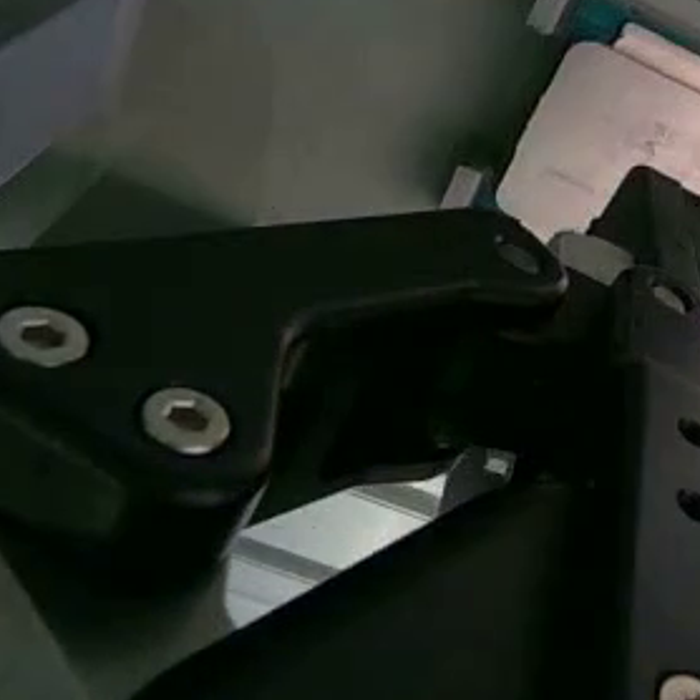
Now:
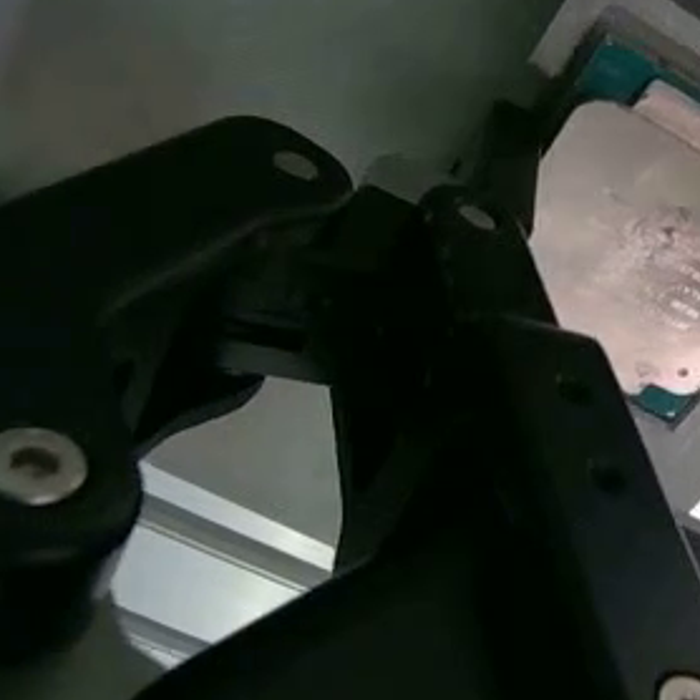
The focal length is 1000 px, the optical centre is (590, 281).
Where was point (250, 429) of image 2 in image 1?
hidden
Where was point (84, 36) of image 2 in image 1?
[184, 45]
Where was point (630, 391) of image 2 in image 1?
hidden
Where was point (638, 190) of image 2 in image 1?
[620, 117]
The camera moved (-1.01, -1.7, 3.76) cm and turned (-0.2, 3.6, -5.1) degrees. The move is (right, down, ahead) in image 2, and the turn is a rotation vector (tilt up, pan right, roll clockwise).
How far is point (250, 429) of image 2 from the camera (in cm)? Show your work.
Match in image 1: hidden, so can't triangulate
Estimated depth ≈ 19.0 cm
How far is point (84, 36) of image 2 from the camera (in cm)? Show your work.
Match in image 1: (184, 45)
Lens distortion: small
Corrected for the turn = (184, 45) rotated by (0.2, -3.6, 5.1) degrees = (132, -4)
Parallax in x = 132 - 84 = 48 px
Pixels from centre = 132 - 590 = -458 px
Depth = (focal length × move right - pixels from centre × move ahead) / parallax = (1000 × (-1.01) - (-458) × 3.76) / 48 = (-1010 - (-1722.08)) / 48 = 712.08 / 48 = 14.8 cm
